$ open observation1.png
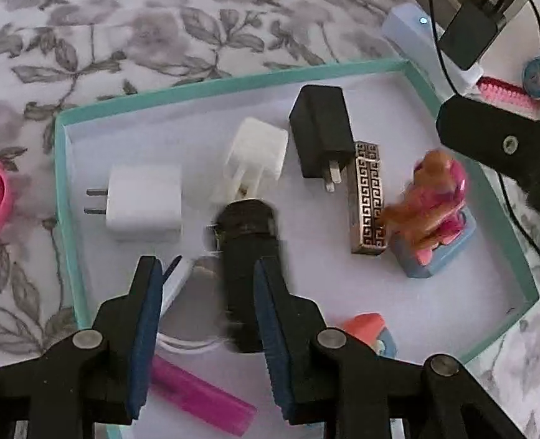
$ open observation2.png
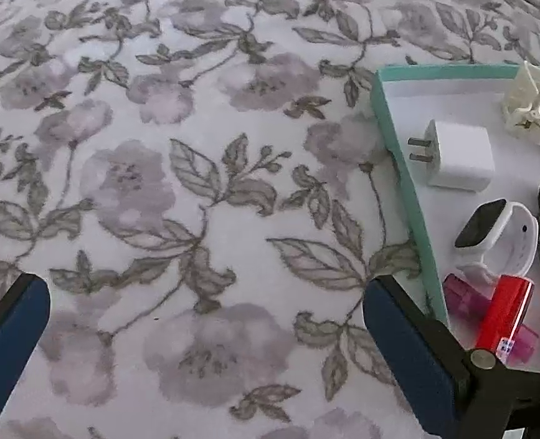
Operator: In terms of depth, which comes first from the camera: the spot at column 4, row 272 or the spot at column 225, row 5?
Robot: The spot at column 4, row 272, it seems.
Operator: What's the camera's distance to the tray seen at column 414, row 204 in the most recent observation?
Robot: It's about 21.2 centimeters away.
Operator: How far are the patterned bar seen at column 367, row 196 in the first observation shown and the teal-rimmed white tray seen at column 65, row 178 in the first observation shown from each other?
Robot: I get 18.8 centimeters.
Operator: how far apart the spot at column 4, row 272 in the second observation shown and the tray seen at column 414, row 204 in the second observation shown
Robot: Somewhere around 26.1 centimeters.
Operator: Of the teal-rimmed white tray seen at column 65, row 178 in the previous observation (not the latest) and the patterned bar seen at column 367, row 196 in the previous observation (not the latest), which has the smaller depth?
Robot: It looks like the teal-rimmed white tray is nearer.
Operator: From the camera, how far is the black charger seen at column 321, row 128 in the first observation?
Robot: 23.0 centimeters.
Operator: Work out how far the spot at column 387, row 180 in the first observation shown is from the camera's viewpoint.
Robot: 27.4 centimeters from the camera.
